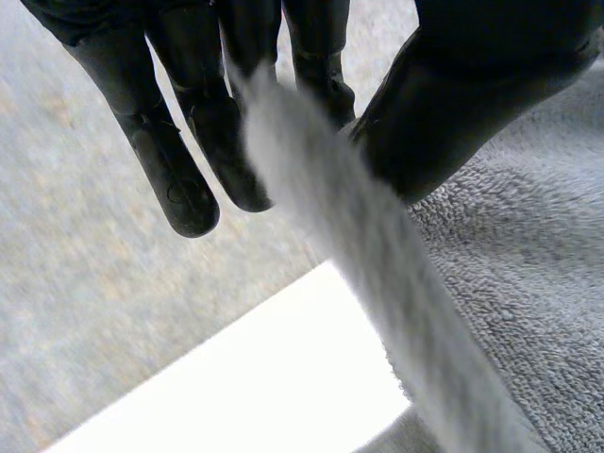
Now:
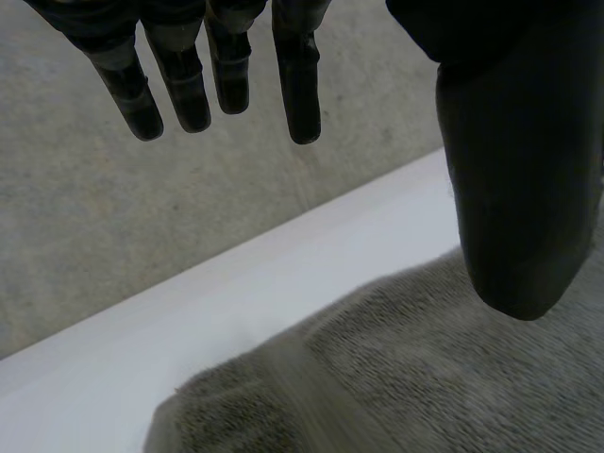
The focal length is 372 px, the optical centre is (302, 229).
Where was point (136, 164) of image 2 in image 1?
[150, 242]
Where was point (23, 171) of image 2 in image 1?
[38, 263]
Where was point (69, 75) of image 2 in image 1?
[79, 162]
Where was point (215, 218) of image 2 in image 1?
[231, 285]
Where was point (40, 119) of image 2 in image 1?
[52, 209]
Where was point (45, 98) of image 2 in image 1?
[57, 188]
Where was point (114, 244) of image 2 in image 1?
[134, 325]
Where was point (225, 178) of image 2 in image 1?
[237, 244]
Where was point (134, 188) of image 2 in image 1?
[150, 265]
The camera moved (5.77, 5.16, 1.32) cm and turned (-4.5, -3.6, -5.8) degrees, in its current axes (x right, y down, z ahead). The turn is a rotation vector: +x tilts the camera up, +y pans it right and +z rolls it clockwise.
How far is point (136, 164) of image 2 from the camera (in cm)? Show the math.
In image 1: (150, 242)
Lens distortion: small
Without the rotation = (150, 242) rotated by (4.5, 3.6, 5.8) degrees = (177, 199)
Disparity in x = 177 - 136 = 41 px
Pixels from centre = 177 - 302 = -125 px
Depth = (focal length * move right - pixels from centre * move ahead) / disparity = (372 * 5.77 - (-125) * 1.32) / 41 = (2146.44 - (-165)) / 41 = 2311.44 / 41 = 56.4 cm
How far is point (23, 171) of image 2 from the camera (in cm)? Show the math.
In image 1: (38, 263)
Lens distortion: small
Without the rotation = (38, 263) rotated by (4.5, 3.6, 5.8) degrees = (71, 208)
Disparity in x = 71 - 23 = 48 px
Pixels from centre = 71 - 302 = -231 px
Depth = (focal length * move right - pixels from centre * move ahead) / disparity = (372 * 5.77 - (-231) * 1.32) / 48 = (2146.44 - (-304.92)) / 48 = 2451.36 / 48 = 51.1 cm
